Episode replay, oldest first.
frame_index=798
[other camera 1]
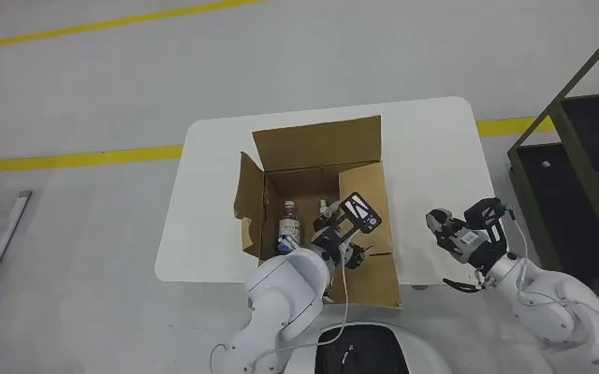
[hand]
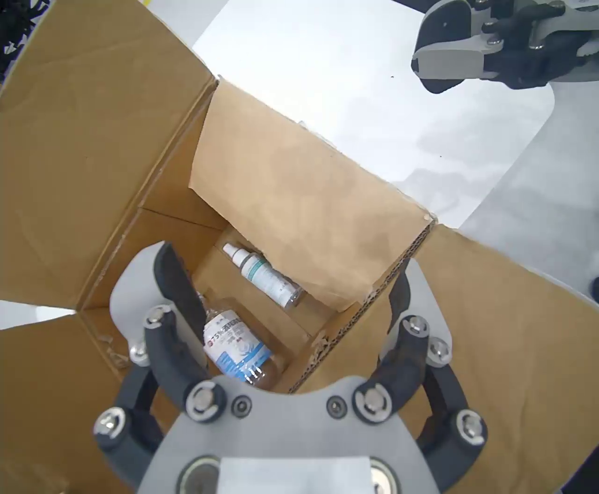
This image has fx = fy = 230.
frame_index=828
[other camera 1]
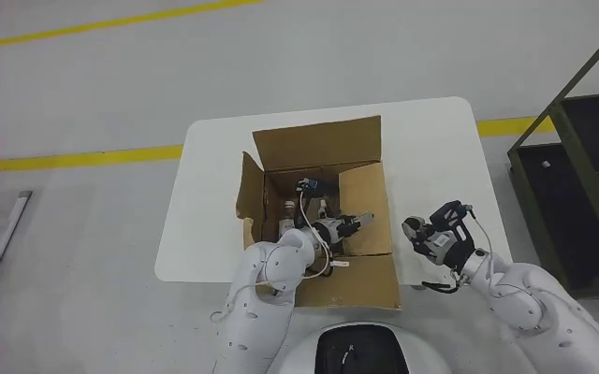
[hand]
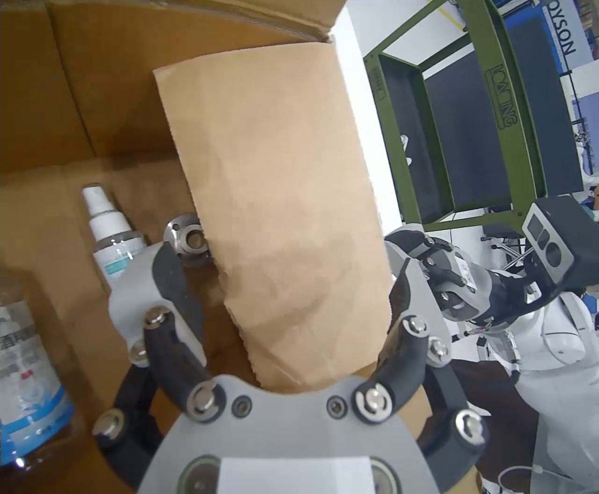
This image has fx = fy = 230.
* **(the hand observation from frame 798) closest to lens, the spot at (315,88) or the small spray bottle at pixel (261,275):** small spray bottle at pixel (261,275)
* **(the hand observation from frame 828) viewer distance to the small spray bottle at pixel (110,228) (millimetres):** 174
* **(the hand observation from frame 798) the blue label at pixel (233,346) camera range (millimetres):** 295
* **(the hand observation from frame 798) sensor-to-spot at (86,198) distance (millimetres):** 200
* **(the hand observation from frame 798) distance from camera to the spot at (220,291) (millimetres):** 368
